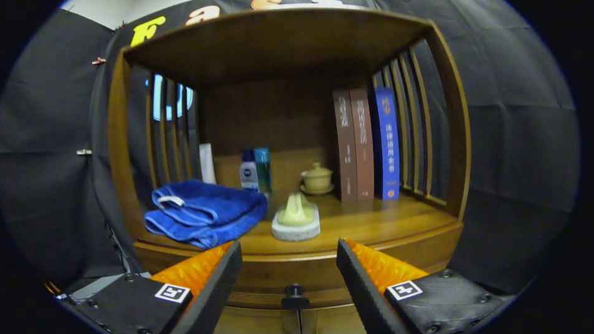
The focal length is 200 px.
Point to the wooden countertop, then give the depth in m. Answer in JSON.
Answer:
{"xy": [384, 222], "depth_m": 0.293}

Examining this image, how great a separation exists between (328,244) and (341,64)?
45.9 cm

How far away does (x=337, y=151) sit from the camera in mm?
429

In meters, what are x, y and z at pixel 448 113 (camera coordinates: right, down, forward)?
(0.243, -0.094, 0.246)

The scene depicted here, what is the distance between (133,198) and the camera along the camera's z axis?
0.253 meters

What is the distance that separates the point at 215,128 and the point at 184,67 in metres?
0.252

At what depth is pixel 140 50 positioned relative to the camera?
20.7 cm

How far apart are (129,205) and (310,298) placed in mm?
321

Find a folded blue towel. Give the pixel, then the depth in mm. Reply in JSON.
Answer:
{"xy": [203, 213], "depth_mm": 278}

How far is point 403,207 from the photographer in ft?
1.120

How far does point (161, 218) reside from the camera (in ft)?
0.885

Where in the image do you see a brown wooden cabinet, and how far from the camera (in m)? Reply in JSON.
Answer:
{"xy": [290, 269], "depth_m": 0.226}

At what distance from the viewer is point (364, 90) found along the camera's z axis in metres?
0.392

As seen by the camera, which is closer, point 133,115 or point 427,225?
point 427,225

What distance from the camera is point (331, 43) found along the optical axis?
322mm

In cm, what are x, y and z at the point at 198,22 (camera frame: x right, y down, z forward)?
(-14.2, -24.4, 19.6)

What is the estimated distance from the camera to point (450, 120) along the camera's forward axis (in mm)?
244

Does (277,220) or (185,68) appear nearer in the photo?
(277,220)

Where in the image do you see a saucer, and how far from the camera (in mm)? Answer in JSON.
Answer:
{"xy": [318, 192], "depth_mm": 482}

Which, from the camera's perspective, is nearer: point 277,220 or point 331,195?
point 277,220

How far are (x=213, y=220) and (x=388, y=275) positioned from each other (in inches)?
9.64
